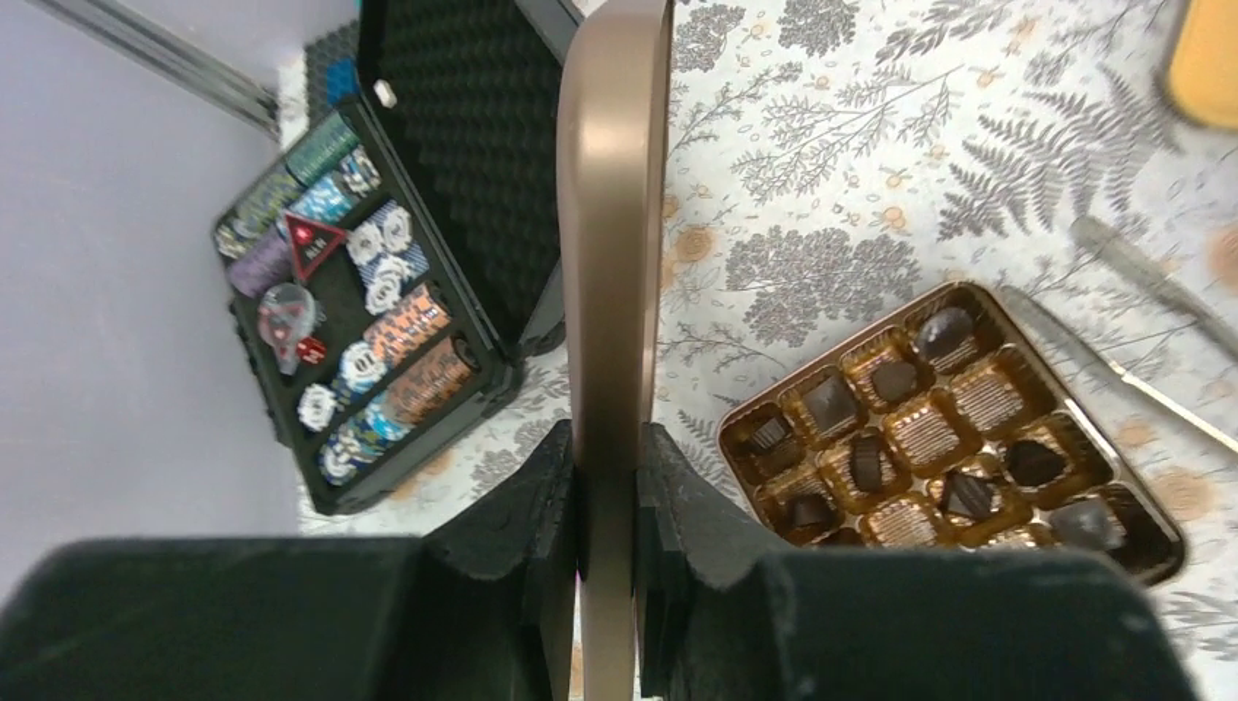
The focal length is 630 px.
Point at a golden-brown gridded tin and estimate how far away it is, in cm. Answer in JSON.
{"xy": [1012, 510], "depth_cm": 36.1}
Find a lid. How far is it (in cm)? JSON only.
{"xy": [457, 57], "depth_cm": 45.0}
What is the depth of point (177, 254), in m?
0.589
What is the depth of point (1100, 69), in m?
0.398
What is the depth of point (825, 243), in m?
0.444
